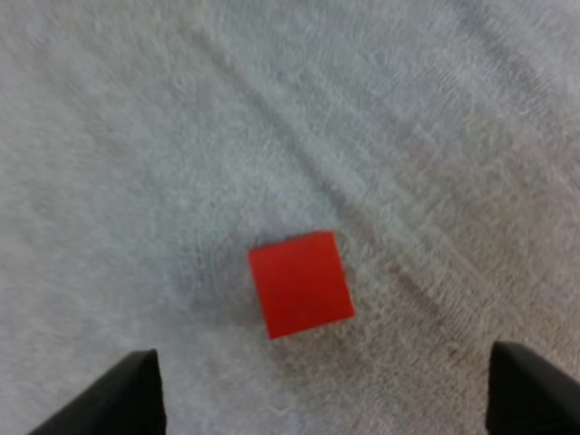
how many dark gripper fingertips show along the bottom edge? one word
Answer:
Two
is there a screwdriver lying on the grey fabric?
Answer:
No, there's no screwdriver on the fabric.
How far away does pixel column 389, row 196 sit from the point where this was shot, in m? A rough figure will do.
Answer:
about 0.28 m
Could you estimate how far pixel column 536, row 116 is from the camera, in m? A rough figure will do.
Answer:
about 0.28 m
Estimate depth: pixel column 430, row 150. Answer in m. A rough figure will do.
Answer:
about 0.28 m
For this image, determine the depth of the small red cube @ column 301, row 284. Answer in m. A rough figure will do.
Answer:
about 0.25 m
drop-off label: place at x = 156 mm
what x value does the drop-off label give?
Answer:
156 mm
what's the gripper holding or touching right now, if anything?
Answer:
The gripper isn't holding anything.
